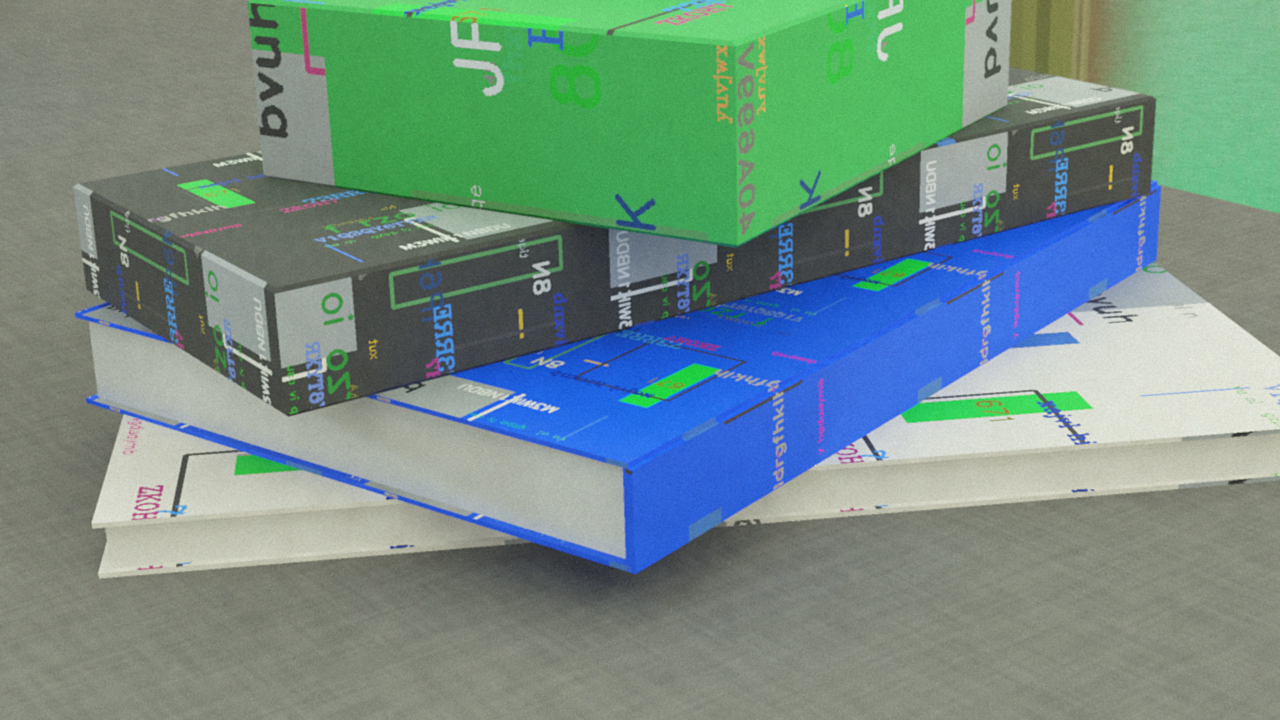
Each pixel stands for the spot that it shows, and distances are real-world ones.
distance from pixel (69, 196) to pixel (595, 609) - 33.4 centimetres
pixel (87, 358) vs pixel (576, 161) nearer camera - Pixel (576, 161)
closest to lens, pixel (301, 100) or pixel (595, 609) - Pixel (595, 609)
